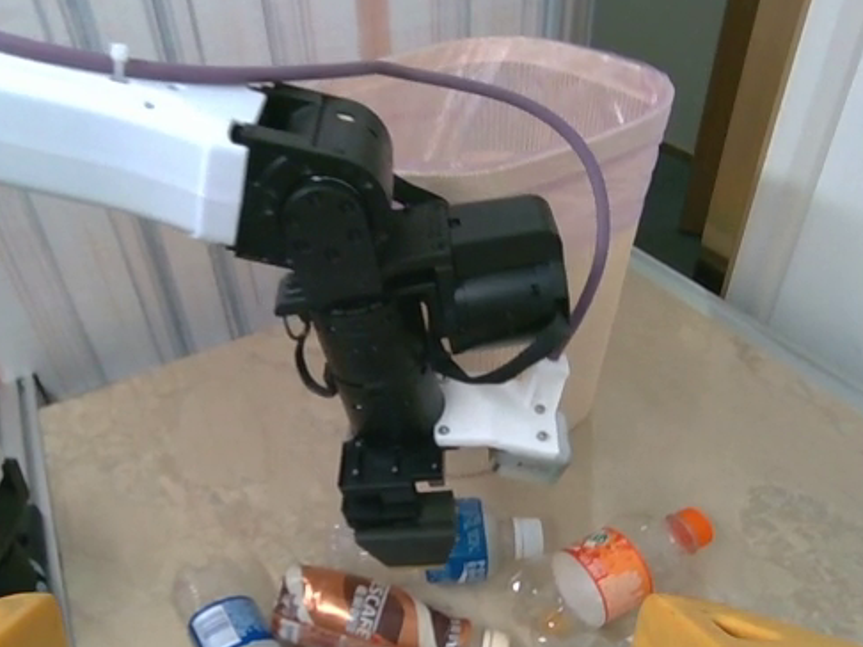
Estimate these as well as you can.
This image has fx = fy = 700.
**Question:** What is the depth gap between the gripper fingertips and the orange-capped bottle at (615, 566), along the approach direction only?
**Answer:** 30.3 cm.

**Question:** Which way is the orange-capped bottle at (615, 566) from the fingertips, left or right, and how far?
**Answer:** 18.4 cm to the right.

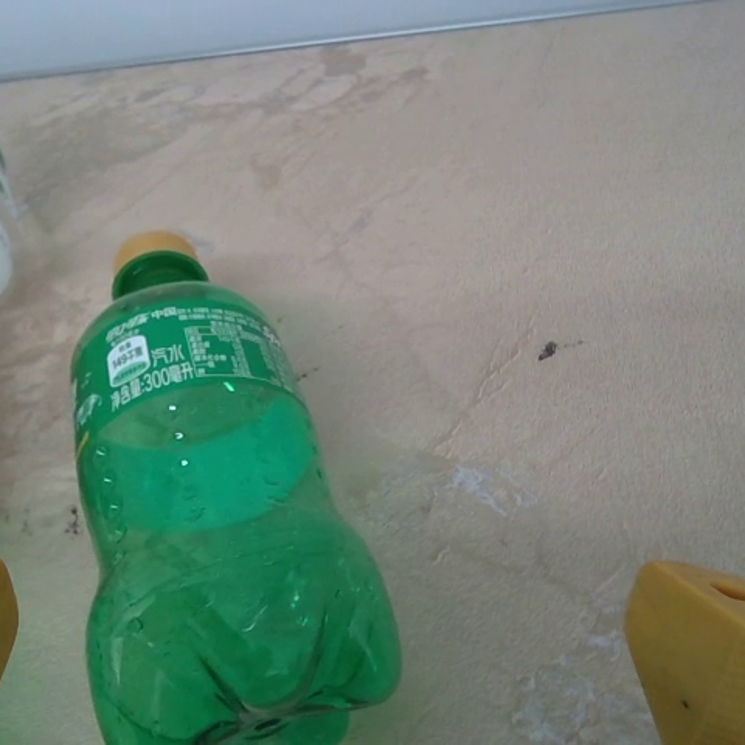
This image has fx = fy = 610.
**Question:** What is the depth gap between the gripper fingertips and the green plastic bottle at (210, 514), along the approach direction only?
**Answer:** 2.9 cm.

**Question:** Which way is the green plastic bottle at (210, 514) from the fingertips, left or right, and how far?
**Answer:** 2.2 cm to the left.

